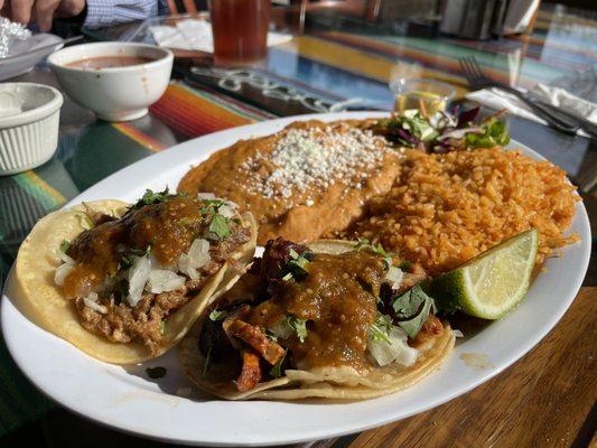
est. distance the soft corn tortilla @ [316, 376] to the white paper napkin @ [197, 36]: 568 mm
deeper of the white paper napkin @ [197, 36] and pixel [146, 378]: the white paper napkin @ [197, 36]
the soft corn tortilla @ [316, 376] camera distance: 339 mm
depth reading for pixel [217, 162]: 506 mm
